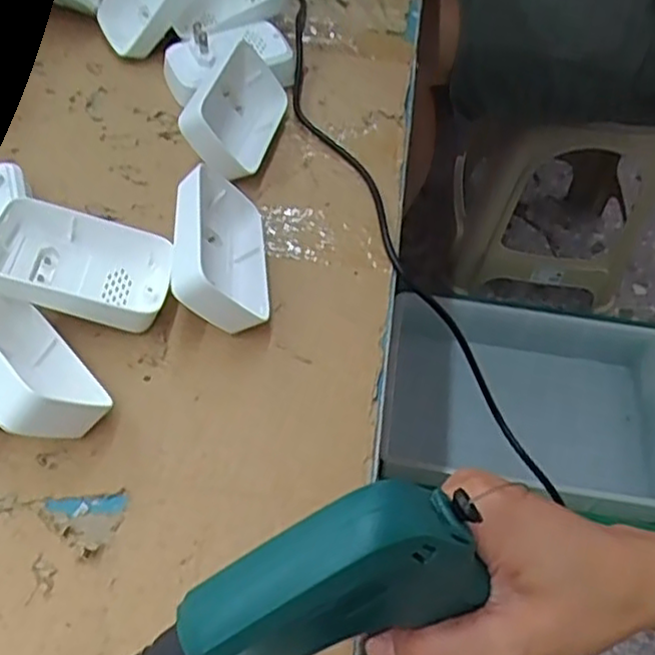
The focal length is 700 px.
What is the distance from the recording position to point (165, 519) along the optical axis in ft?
1.11

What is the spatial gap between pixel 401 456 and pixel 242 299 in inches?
28.23

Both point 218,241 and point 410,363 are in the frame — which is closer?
point 218,241

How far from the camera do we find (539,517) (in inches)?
10.60

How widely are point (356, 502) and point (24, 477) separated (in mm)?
206

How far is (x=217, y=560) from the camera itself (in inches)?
12.91

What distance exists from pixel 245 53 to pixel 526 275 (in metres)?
0.91

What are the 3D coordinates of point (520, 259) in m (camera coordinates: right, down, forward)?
(0.349, -0.122, 1.267)

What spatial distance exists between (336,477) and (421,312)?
88.4cm

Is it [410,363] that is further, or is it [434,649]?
[410,363]

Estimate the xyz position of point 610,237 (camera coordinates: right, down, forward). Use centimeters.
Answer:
(60.4, -19.1, 149.6)

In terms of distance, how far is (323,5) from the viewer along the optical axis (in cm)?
60.1

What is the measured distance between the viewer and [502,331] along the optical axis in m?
1.25

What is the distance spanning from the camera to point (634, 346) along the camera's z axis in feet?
3.94

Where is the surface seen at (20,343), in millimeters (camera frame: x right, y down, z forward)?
(-169, 9, 385)

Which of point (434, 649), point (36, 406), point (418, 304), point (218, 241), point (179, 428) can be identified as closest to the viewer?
point (434, 649)

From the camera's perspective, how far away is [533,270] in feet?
4.17

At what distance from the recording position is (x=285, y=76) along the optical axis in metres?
0.51

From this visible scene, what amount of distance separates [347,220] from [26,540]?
0.26 meters

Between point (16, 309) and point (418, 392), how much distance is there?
0.91 metres

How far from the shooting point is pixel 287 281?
1.395 feet

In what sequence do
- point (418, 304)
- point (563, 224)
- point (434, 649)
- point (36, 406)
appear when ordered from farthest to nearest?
point (563, 224) > point (418, 304) > point (36, 406) > point (434, 649)

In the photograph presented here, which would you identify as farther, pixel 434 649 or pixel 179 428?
pixel 179 428
